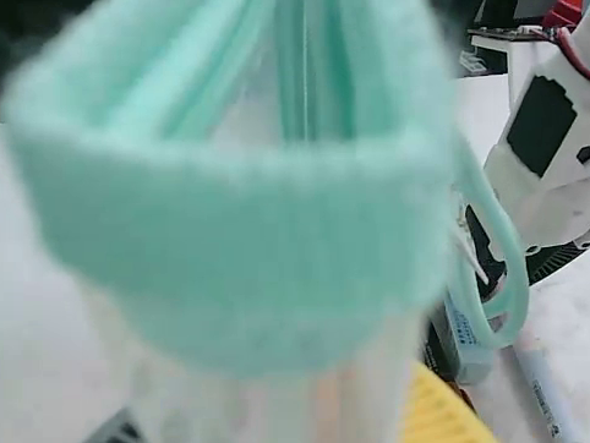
In terms of depth, which comes first from the camera: the spot at column 52, row 293 or the spot at column 583, row 109?
A) the spot at column 583, row 109
B) the spot at column 52, row 293

A

Relative to the camera, is the spot at column 555, row 98 nearer than the spot at column 43, row 422?
A) Yes
B) No

A

How far away from the viewer does the spot at column 430, row 344 sit?
A) 131 mm
B) 270 mm
C) 188 mm
D) 387 mm

B

The spot at column 11, row 355 is how far from the camera?
A) 155 mm
B) 270 mm
C) 822 mm
D) 471 mm

B

